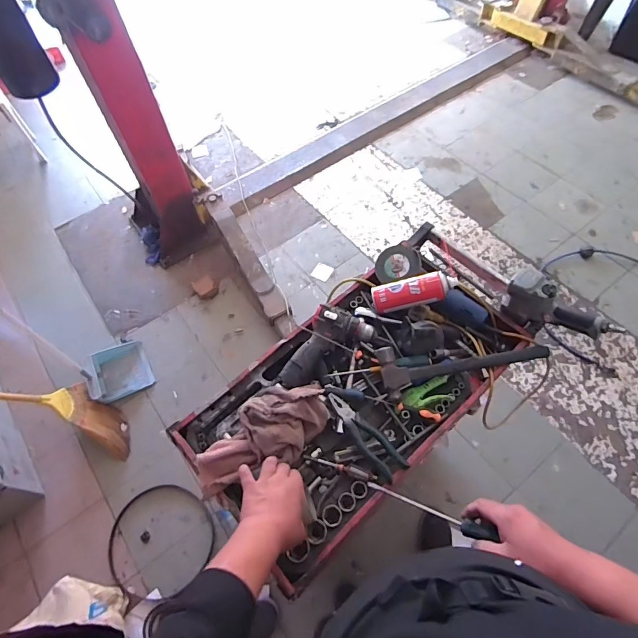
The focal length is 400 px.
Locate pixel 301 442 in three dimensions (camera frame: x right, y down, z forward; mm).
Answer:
(-34, 238, 773)

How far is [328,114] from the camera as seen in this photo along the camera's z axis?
253.4 cm

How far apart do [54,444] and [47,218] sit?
1.300 meters

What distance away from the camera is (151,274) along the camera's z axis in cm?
203.6

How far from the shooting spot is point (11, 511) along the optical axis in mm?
1433

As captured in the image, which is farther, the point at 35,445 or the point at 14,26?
the point at 35,445

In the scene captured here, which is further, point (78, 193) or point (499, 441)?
point (78, 193)

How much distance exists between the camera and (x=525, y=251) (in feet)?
6.773

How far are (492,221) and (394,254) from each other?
4.574 ft

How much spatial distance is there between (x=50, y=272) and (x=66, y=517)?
1.187 meters

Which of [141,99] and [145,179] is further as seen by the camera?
[145,179]

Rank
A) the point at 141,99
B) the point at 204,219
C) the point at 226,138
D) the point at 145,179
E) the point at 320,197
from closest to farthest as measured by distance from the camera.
the point at 141,99 < the point at 145,179 < the point at 204,219 < the point at 320,197 < the point at 226,138

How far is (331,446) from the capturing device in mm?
810

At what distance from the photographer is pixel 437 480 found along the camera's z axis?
1.473 m

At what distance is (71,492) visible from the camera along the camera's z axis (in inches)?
61.98

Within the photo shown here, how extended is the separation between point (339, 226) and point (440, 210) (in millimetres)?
553

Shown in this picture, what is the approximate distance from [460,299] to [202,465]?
65.2cm

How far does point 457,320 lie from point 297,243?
1.318m

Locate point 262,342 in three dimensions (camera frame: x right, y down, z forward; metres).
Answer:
(-0.254, 0.107, 1.799)

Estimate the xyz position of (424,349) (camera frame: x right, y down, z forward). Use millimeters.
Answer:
(227, 66, 863)

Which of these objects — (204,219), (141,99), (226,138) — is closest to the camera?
(141,99)

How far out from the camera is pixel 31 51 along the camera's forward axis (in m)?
1.319

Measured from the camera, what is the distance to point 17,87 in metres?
1.350
